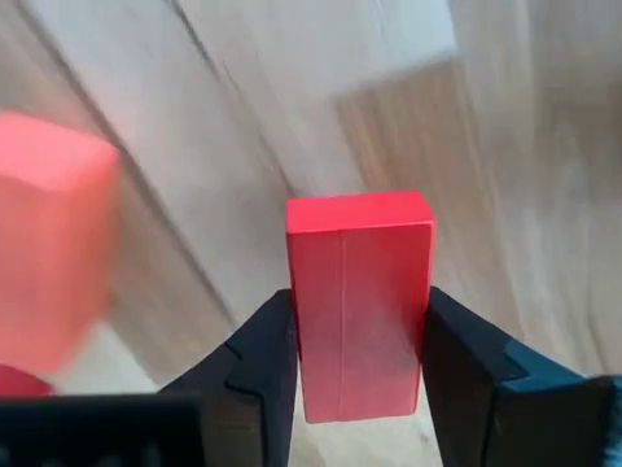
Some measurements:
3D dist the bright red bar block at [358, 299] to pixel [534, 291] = 72 millimeters
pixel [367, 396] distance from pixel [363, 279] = 35 millimeters
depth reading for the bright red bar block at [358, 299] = 91 millimeters
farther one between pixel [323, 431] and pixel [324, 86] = pixel [323, 431]
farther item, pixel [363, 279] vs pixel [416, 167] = pixel [416, 167]
